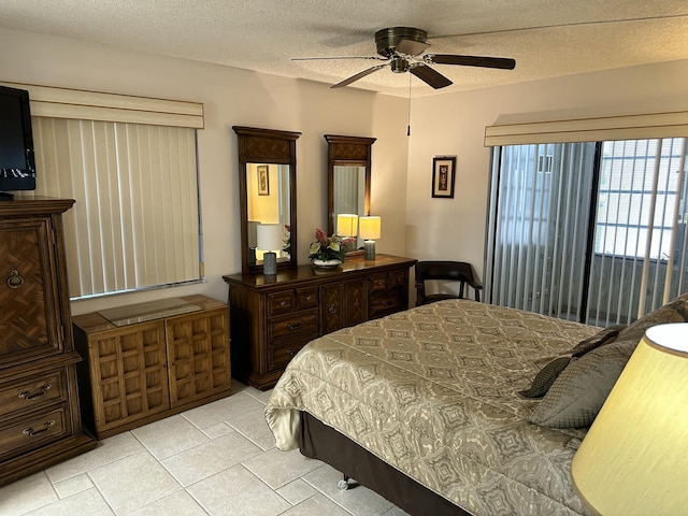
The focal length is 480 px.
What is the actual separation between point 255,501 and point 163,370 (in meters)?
1.25

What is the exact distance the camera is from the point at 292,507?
2.52 m

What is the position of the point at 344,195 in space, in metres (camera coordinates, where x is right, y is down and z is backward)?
(0.01, -0.64, -4.88)

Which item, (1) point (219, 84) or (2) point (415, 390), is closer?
(2) point (415, 390)

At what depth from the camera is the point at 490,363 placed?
252 cm

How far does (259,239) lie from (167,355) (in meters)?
1.22

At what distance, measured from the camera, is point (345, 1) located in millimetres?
2404

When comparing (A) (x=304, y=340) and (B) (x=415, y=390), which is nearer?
(B) (x=415, y=390)

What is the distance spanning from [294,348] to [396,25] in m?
2.56

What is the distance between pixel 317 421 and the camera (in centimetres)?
268

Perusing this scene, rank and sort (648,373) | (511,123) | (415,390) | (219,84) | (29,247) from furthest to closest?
(511,123), (219,84), (29,247), (415,390), (648,373)

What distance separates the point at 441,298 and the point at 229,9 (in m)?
3.37

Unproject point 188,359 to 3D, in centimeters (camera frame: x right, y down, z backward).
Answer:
(-114, 75, -351)

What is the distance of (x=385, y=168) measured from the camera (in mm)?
5289

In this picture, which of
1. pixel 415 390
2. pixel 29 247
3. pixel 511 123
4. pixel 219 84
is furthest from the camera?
pixel 511 123

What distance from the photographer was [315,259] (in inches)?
176

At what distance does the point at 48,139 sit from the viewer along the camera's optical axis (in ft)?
10.1

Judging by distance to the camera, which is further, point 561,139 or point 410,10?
point 561,139

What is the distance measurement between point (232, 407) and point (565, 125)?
3.61m

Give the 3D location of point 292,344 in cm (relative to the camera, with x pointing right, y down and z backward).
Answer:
(-43, 73, -401)

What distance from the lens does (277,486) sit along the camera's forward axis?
8.84 feet

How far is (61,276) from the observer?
2.83 meters

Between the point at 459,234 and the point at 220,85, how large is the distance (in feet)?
9.19
